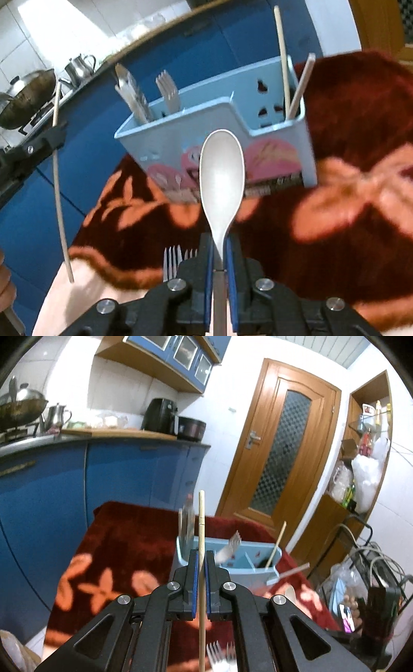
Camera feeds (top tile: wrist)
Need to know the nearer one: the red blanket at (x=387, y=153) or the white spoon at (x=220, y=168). white spoon
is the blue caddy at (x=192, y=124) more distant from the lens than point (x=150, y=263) no
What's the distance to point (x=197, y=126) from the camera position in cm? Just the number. 19
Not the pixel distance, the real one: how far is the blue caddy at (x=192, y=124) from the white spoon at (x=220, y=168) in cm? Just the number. 6
